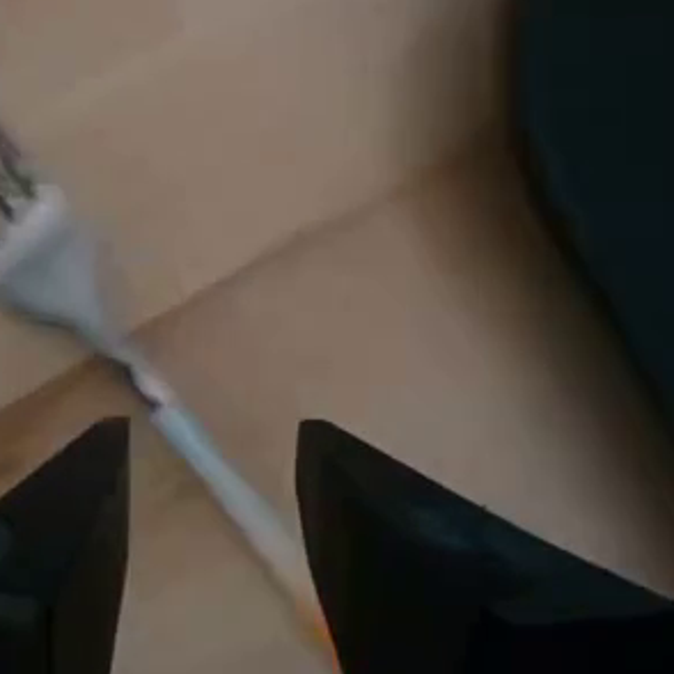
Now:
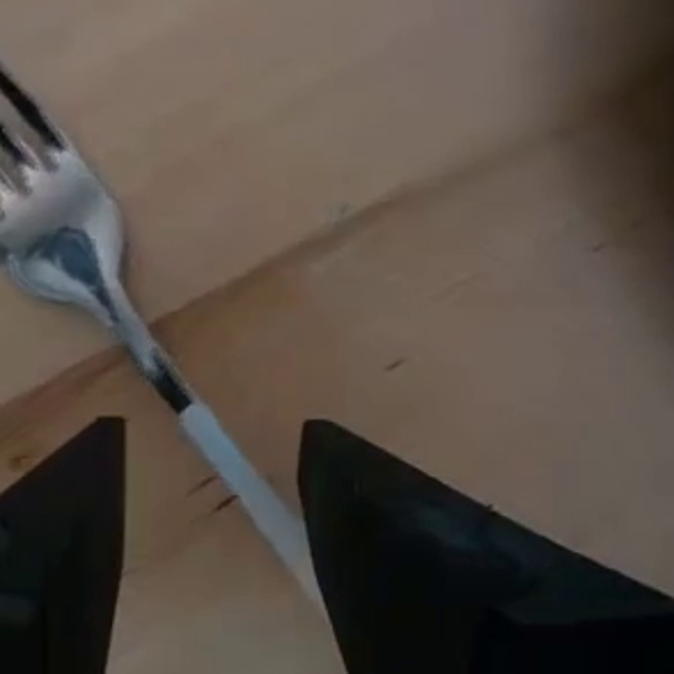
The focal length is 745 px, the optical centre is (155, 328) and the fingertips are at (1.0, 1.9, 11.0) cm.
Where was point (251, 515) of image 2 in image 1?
[224, 507]
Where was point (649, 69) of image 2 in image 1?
[465, 151]
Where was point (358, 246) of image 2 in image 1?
[271, 278]
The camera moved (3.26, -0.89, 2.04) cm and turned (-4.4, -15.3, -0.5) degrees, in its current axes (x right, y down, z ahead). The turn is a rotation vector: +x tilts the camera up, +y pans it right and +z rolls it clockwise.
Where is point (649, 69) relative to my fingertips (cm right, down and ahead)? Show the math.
In image 1: (465, 151)
Lens distortion: small
Without the rotation = (465, 151) rotated by (4.4, 15.3, 0.5) degrees = (749, 57)
Shift in x = 749 - 649 = 100 px
Pixels from centre = 749 - 155 = 594 px
Depth = (focal length × move right - pixels from centre × move ahead) / shift = (745 × 3.26 - 594 × 2.04) / 100 = (2428.7 - 1211.76) / 100 = 1216.94 / 100 = 12.2 cm
Right of the camera = (x - centre x) × depth / focal length = (649 - 155) × 12.2 / 745 = 8.1 cm
Down from the camera = (y - centre y) × depth / focal length = (69 - 328) × 12.2 / 745 = -4.2 cm
Offset = (right, down, depth) - fingertips = (8.1, -4.2, 12.2) - (1.0, 1.9, 11.0) = (7.1, -6.1, 1.2) cm
Between the fingers? no
